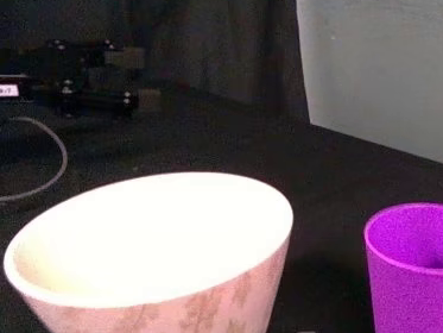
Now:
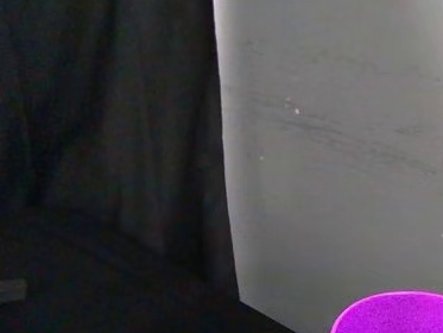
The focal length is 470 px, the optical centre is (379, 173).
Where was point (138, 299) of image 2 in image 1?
[231, 122]
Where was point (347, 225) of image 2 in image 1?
[418, 90]
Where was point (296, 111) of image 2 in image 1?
out of view
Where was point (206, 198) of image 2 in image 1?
[283, 73]
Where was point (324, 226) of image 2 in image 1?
[396, 95]
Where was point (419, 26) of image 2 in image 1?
out of view
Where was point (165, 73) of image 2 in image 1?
out of view
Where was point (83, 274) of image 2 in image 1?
[182, 110]
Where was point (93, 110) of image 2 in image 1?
out of view
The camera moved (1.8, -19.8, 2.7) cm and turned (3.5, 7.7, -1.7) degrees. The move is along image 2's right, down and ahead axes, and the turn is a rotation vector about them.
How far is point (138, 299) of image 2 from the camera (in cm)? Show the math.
Match in image 1: (231, 122)
Lens distortion: small
Without the rotation = (231, 122) rotated by (-3.5, -7.7, 1.7) degrees = (160, 143)
Parallax in y = 143 - 299 = -156 px
Pixels from centre = 143 - 173 = -30 px
Depth = (focal length × move down - pixels from centre × move ahead) / parallax = (470 × (-19.8) - (-30) × 2.7) / (-156) = (-9306 - (-81)) / (-156) = -9225 / (-156) = 59.1 cm
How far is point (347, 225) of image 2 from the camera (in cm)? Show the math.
Match in image 1: (418, 90)
Lens distortion: small
Without the rotation = (418, 90) rotated by (-3.5, -7.7, 1.7) degrees = (357, 120)
Parallax in y = 120 - 225 = -105 px
Pixels from centre = 120 - 173 = -53 px
Depth = (focal length × move down - pixels from centre × move ahead) / parallax = (470 × (-19.8) - (-53) × 2.7) / (-105) = (-9306 - (-143.1)) / (-105) = -9162.9 / (-105) = 87.3 cm
